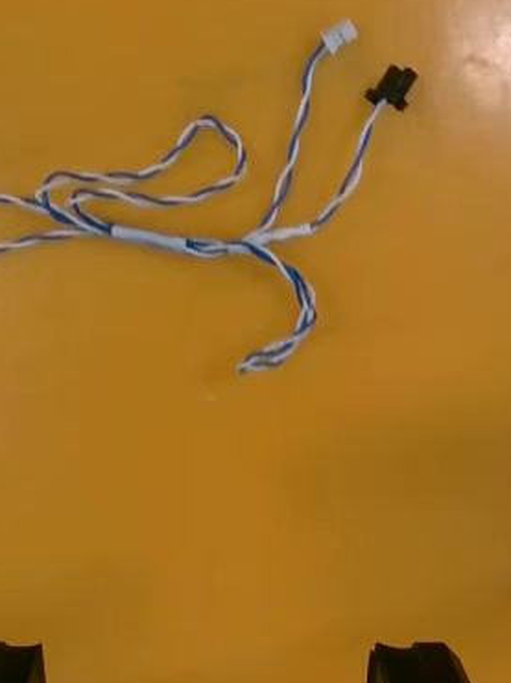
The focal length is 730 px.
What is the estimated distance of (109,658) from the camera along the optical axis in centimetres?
20.9

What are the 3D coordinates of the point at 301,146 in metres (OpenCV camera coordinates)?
(0.012, -0.052, 0.194)

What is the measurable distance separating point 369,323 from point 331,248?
0.92 inches

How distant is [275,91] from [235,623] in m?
0.148

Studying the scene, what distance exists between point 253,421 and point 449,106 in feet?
0.329

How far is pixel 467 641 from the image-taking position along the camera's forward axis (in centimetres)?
21.6

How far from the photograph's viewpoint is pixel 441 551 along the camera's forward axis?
21.2 centimetres

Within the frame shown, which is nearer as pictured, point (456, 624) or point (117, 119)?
point (117, 119)

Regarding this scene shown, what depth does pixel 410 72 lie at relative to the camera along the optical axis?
188 millimetres

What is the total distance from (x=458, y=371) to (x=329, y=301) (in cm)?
4.1

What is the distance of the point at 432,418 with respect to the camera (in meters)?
0.207

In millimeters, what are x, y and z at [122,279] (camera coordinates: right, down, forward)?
(-36, -17, 195)

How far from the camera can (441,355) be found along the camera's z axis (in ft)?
0.671

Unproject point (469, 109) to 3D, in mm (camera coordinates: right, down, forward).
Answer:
(57, -62, 196)

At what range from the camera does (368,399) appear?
205 mm

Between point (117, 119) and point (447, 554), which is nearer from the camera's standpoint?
point (117, 119)

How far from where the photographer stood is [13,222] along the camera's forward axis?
0.628 feet

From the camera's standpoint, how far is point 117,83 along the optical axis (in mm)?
189

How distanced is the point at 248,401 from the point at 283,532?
39mm

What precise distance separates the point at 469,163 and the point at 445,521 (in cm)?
10.0

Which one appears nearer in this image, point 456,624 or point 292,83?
point 292,83
